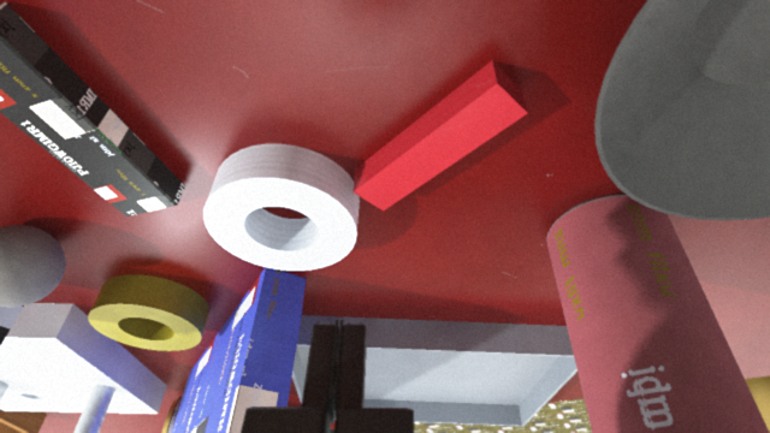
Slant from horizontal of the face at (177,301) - 90 degrees
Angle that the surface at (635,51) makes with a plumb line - 47 degrees
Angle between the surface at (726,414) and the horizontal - 90 degrees
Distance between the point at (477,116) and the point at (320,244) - 91 mm
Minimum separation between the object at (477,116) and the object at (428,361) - 126 mm
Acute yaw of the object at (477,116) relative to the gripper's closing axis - 48 degrees
